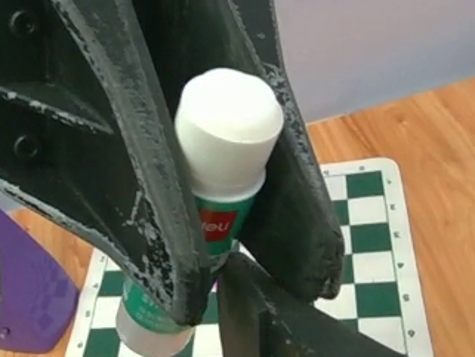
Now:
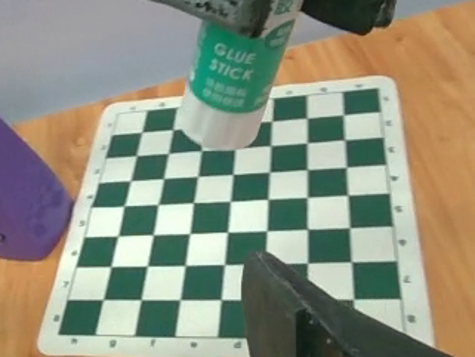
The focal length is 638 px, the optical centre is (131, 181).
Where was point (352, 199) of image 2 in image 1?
[359, 287]
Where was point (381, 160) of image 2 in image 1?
[386, 246]
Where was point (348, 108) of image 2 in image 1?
[351, 192]
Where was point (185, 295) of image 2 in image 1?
out of view
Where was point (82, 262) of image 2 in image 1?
[87, 355]
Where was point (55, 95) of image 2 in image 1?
hidden
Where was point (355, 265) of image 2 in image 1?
out of view
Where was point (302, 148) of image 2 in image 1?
hidden
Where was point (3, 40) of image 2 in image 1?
hidden
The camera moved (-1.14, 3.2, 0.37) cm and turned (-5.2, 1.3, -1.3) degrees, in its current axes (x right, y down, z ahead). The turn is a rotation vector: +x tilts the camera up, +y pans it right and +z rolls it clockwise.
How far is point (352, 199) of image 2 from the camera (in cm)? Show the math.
Same point in image 1: (359, 287)
Lens distortion: small
Corrected for the turn = (359, 287) rotated by (5.2, -1.3, 1.3) degrees = (339, 233)
Parallax in y = 233 − 199 = 34 px
Pixels from centre = 233 − 181 = 52 px
Depth = (focal length × move down − pixels from centre × move ahead) ÷ parallax = (638 × 3.2 − 52 × 0.37) ÷ 34 = (2041.6 − 19.24) ÷ 34 = 2022.36 ÷ 34 = 59.5 cm
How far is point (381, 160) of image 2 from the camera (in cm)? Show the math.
Same point in image 1: (386, 246)
Lens distortion: small
Corrected for the turn = (386, 246) rotated by (5.2, -1.3, 1.3) degrees = (367, 193)
Parallax in y = 193 − 160 = 33 px
Pixels from centre = 193 − 181 = 12 px
Depth = (focal length × move down − pixels from centre × move ahead) ÷ parallax = (638 × 3.2 − 12 × 0.37) ÷ 33 = (2041.6 − 4.44) ÷ 33 = 2037.16 ÷ 33 = 61.7 cm
